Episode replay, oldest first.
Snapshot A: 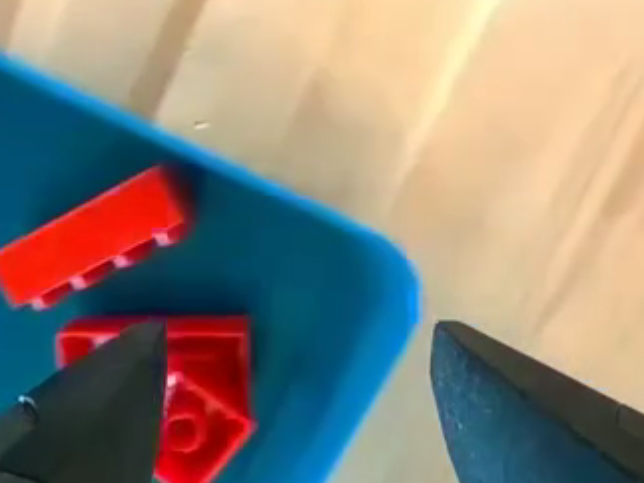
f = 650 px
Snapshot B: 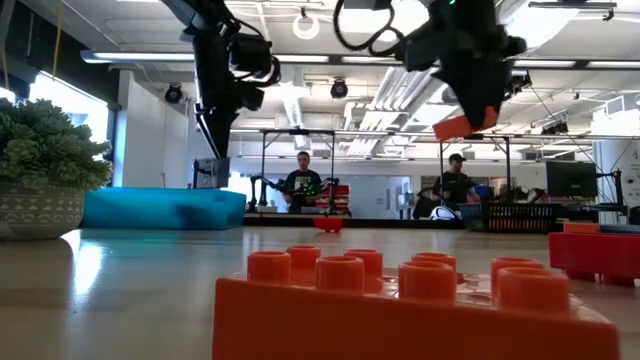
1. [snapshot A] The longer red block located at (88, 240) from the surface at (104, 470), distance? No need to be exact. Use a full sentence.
The direct distance between the longer red block located at (88, 240) and the surface at (104, 470) works out to 14 cm.
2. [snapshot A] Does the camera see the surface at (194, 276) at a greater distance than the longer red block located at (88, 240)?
Yes
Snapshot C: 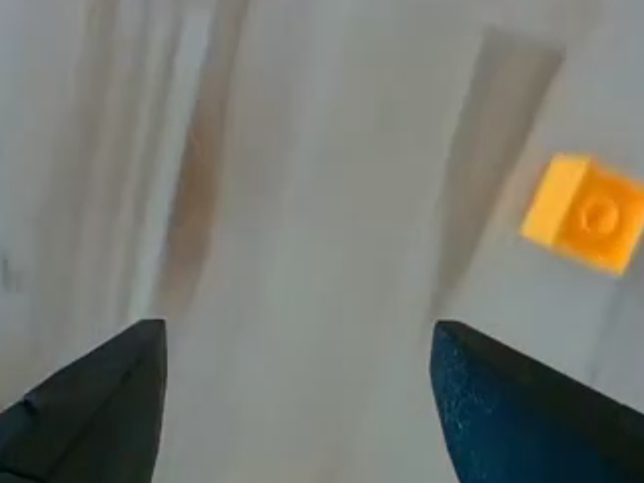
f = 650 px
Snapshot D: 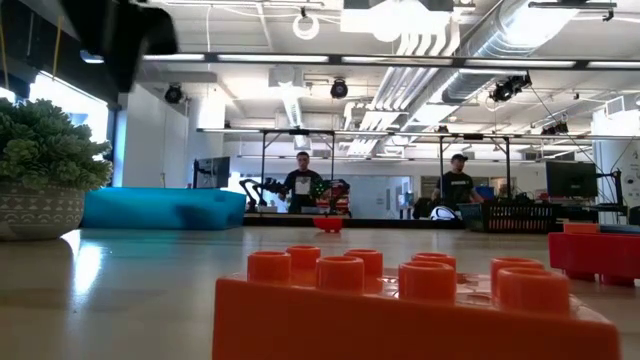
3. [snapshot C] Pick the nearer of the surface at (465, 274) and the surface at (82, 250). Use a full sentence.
Weighing the surface at (465, 274) against the surface at (82, 250) for camera distance, the nearer is the surface at (82, 250).
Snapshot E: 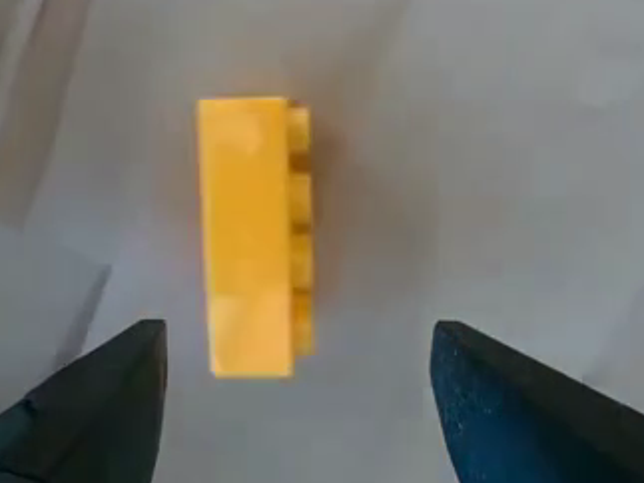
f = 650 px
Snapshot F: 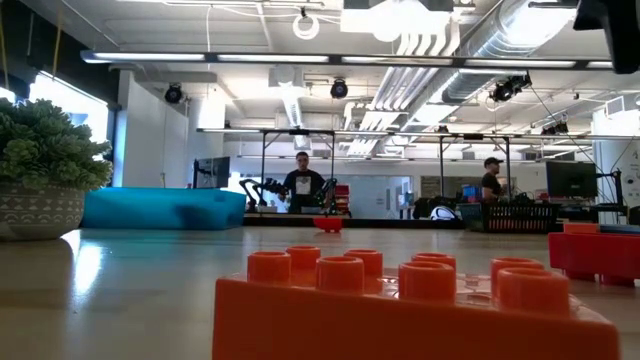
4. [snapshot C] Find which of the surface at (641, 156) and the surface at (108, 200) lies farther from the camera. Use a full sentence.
Looking at the surface at (641, 156) and the surface at (108, 200), the one further back is the surface at (641, 156).
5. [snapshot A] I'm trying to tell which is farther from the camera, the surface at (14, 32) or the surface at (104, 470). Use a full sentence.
Comparing the surface at (14, 32) with the surface at (104, 470), the object at greater depth is the surface at (14, 32).
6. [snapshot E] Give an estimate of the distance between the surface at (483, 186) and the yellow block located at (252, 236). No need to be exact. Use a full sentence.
The surface at (483, 186) and the yellow block located at (252, 236) are 7 cm apart.
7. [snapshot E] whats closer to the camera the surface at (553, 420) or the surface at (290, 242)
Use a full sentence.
Of the two, the surface at (553, 420) and the surface at (290, 242), the one nearest the camera is the surface at (553, 420).
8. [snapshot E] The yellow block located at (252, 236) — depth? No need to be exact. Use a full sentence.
The depth at the yellow block located at (252, 236) is 15 cm.
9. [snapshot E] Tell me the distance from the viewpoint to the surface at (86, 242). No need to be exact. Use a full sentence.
The camera sees the surface at (86, 242) at a depth of 18 cm.
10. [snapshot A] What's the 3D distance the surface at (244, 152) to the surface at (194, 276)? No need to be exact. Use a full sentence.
Measured in 3D, the distance from the surface at (244, 152) to the surface at (194, 276) is 5 cm.
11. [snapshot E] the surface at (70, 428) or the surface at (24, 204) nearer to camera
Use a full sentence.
Checking the surface at (70, 428) against the surface at (24, 204), the one with less depth is the surface at (70, 428).
